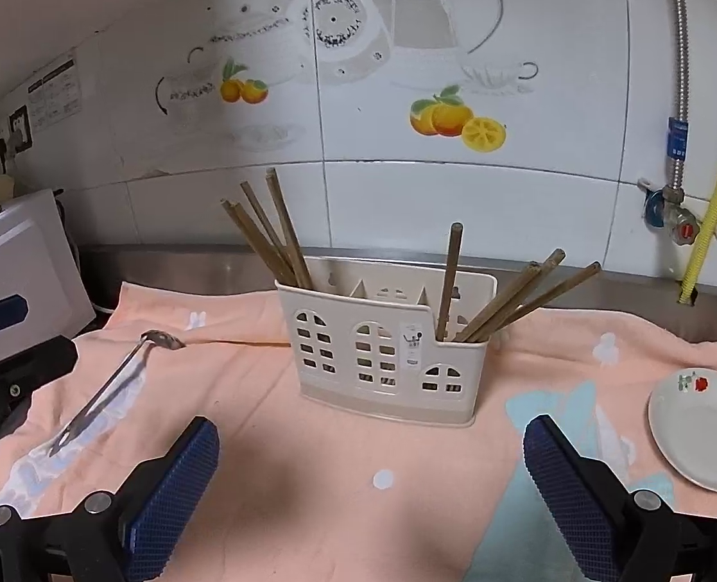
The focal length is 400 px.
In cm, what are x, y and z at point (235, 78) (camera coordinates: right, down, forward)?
(-14.6, -25.2, 40.3)

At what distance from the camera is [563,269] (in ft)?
1.341

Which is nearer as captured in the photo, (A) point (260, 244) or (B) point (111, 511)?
(B) point (111, 511)

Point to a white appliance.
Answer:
[10, 267]

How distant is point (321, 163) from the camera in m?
0.435

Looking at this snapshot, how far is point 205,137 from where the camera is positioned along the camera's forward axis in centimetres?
45.2

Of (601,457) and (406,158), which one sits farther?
(406,158)

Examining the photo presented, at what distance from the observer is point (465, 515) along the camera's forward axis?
11.24 inches

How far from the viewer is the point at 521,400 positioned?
0.395m

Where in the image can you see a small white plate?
(712,434)

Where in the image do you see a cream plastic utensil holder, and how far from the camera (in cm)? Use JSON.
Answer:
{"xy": [382, 363], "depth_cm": 35.5}

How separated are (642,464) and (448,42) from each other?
46.6 cm

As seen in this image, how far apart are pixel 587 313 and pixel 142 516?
45.7cm

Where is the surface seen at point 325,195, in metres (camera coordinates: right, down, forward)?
(-0.039, -0.112, 0.454)

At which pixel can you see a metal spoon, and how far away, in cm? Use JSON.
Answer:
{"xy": [162, 340], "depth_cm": 48.2}

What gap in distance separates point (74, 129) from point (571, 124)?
0.711m

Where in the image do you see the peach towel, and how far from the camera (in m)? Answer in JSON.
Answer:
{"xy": [305, 549], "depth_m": 0.268}

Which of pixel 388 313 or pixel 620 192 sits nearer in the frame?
pixel 388 313

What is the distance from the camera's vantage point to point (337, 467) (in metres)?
0.341

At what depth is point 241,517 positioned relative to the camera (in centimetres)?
29.3

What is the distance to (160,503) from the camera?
0.243 feet

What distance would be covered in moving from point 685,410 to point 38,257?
0.886m
